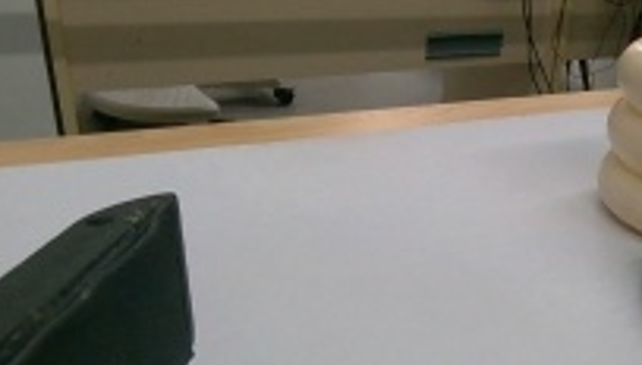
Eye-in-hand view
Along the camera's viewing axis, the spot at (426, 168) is 434 millimeters out.
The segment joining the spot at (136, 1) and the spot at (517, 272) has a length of 1252 millimeters.
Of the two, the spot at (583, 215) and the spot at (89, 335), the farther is the spot at (583, 215).
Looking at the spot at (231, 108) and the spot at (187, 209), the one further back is the spot at (231, 108).
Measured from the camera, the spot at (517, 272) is 325 millimeters away.
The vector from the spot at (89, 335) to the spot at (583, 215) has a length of 348 millimeters.
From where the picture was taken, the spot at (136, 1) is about 1422 millimeters away.
